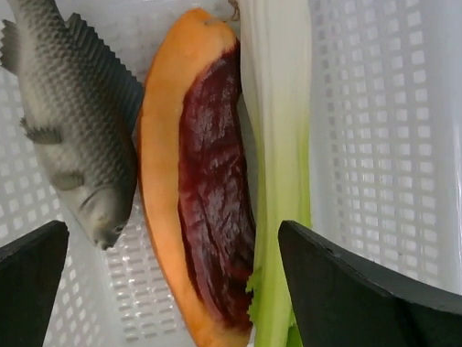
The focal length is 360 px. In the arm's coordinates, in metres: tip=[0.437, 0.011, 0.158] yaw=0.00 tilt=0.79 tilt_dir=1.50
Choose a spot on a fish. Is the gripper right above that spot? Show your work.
Fish: at (80, 96)
Where the gripper would land: (162, 194)
Gap right in the picture ~ -0.049 m
Gap up in the picture ~ 0.062 m
Picture right, in the arm's axes = (cos(yaw), sin(yaw)) = (cos(0.00), sin(0.00)) = (1.000, 0.000)
Picture up, in the arm's axes = (-sin(yaw), cos(yaw)) = (0.000, 1.000)
Move = gap right * picture right + gap up * picture up = -0.049 * (1.000, 0.000) + 0.062 * (0.000, 1.000) = (-0.049, 0.062) m
Target = tip + move = (0.437, 0.011) + (-0.049, 0.062) = (0.388, 0.073) m
Distance to move = sqrt((-0.049)**2 + 0.062**2) = 0.079 m
Lined up (within 0.02 m)? 0.079 >= 0.02, so no
